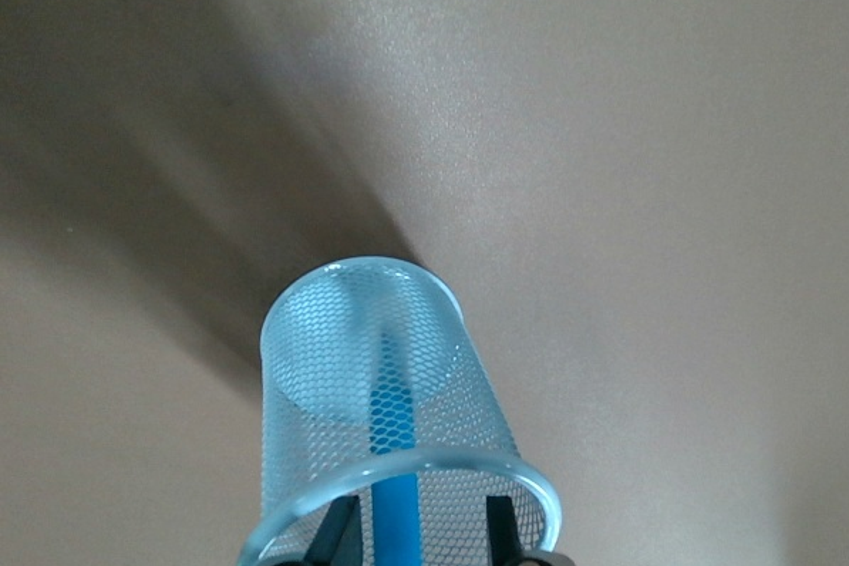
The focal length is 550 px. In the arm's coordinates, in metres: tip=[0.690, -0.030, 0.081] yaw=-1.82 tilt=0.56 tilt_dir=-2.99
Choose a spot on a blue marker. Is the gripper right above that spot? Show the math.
Blue marker: at (391, 552)
Where the gripper would land: (383, 362)
Error right in the picture ≈ -0.011 m
Error up in the picture ≈ 0.011 m (as if seen from straight overhead; perspective puts the point's pixel below the landing spot)
Picture right, in the arm's axes = (cos(yaw), sin(yaw)) = (cos(-1.82), sin(-1.82)) = (-0.247, -0.969)
Picture up, in the arm's axes = (-sin(yaw), cos(yaw)) = (0.969, -0.247)
Move = error right × picture right + error up × picture up = -0.011 × (-0.247, -0.969) + 0.011 × (0.969, -0.247) = (0.013, 0.008) m
New position = tip + move = (0.690, -0.030) + (0.013, 0.008) = (0.703, -0.022) m
Length of the move = √(0.013² + 0.008²) = 0.015 m
Lined up (within 0.02 m)? 0.015 < 0.02, so yes
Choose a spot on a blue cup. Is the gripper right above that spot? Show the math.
Blue cup: at (373, 410)
Where the gripper would land: (383, 362)
Error right in the picture ≈ -0.010 m
Error up in the picture ≈ 0.048 m (as if seen from straight overhead; perspective puts the point's pixel below the landing spot)
Picture right, in the arm's axes = (cos(yaw), sin(yaw)) = (cos(-1.82), sin(-1.82)) = (-0.247, -0.969)
Picture up, in the arm's axes = (-sin(yaw), cos(yaw)) = (0.969, -0.247)
Move = error right × picture right + error up × picture up = -0.010 × (-0.247, -0.969) + 0.048 × (0.969, -0.247) = (0.049, -0.002) m
New position = tip + move = (0.690, -0.030) + (0.049, -0.002) = (0.739, -0.032) m
Length of the move = √(0.049² + (-0.002)²) = 0.049 m
Lined up (within 0.02 m)? 0.049 ≥ 0.02, so no
